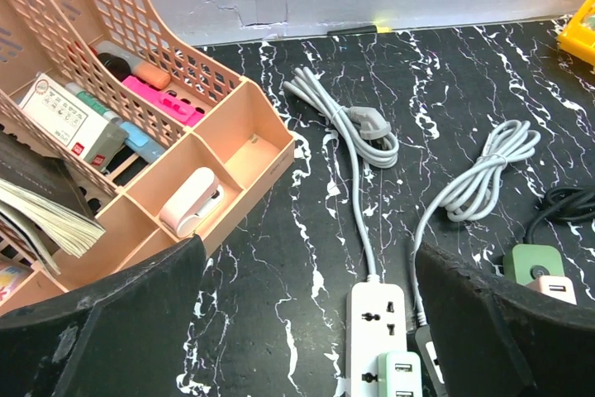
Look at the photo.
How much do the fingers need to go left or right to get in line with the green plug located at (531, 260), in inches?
It's 8.7 inches to the right.
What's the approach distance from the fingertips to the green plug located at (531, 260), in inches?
3.9 inches in the pointing direction.
